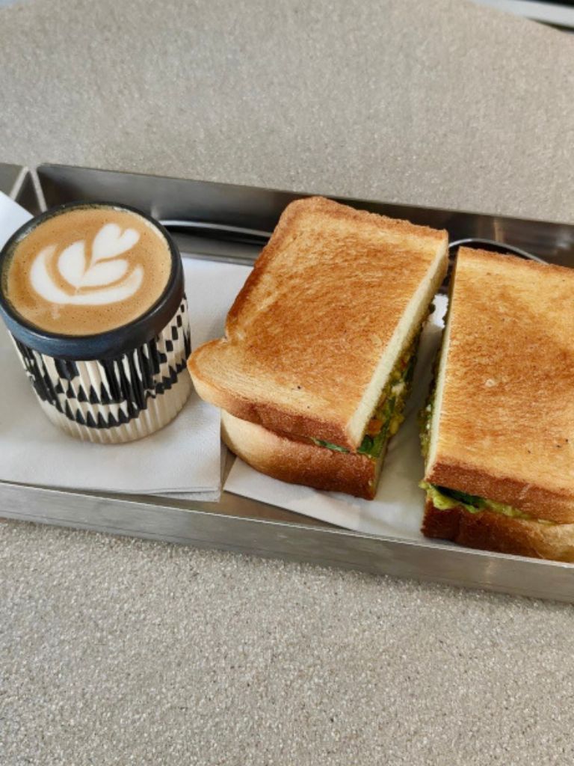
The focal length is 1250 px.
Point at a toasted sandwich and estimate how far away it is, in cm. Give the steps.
Location: (323, 344)
Edge pixels: (273, 475), (372, 215)
Apparent size = sqrt((372 - 273)**2 + (475 - 215)**2) = 278 px
True size ~ 11.8 cm
Distance from the camera = focal length * true size / apparent size = 1250 * 11.8 / 278 = 53.1 cm
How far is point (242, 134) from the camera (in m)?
0.690
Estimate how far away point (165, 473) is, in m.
0.519
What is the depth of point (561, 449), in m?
0.497
